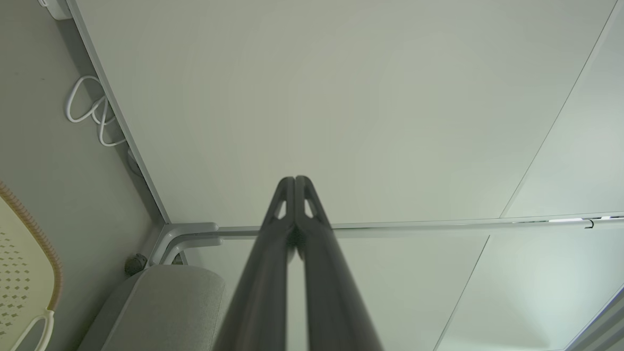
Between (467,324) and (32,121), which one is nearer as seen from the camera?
(32,121)

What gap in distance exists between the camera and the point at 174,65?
1.919ft

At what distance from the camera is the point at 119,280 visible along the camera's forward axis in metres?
0.74

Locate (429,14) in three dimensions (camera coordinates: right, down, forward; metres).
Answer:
(0.257, -0.351, 0.550)

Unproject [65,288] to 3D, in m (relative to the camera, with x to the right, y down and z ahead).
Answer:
(-0.558, 0.258, 0.552)

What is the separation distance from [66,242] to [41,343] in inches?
12.01

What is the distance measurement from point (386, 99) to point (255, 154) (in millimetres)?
386

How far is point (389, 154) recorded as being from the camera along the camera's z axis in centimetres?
76.5

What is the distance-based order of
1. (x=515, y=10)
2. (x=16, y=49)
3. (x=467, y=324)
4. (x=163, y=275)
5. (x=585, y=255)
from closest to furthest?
1. (x=16, y=49)
2. (x=515, y=10)
3. (x=163, y=275)
4. (x=585, y=255)
5. (x=467, y=324)

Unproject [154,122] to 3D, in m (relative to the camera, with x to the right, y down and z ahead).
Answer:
(-0.422, -0.141, 0.670)

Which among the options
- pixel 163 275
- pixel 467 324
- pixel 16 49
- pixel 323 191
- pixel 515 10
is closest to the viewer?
pixel 16 49

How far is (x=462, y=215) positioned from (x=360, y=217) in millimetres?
361

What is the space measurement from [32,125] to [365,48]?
73.0 centimetres

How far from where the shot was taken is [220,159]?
2.458ft

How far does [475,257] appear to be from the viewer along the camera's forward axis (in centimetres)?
104.7

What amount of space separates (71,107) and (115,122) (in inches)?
5.98

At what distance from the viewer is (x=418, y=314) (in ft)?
4.23

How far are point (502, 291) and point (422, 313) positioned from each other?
36.6 cm

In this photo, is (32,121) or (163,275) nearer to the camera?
(32,121)

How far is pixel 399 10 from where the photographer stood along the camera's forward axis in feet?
1.79

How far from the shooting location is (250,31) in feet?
1.81

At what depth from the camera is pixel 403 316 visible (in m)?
1.30

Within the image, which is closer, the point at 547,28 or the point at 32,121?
the point at 32,121
